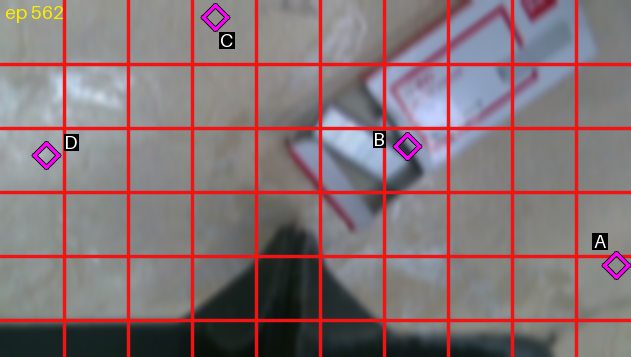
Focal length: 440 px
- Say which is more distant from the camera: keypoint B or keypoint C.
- I'd go with keypoint B.
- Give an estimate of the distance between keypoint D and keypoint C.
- I get 6.9 centimetres.
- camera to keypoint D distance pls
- I'd estimate 13.8 centimetres.
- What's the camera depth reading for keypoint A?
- Its depth is about 18.4 centimetres.
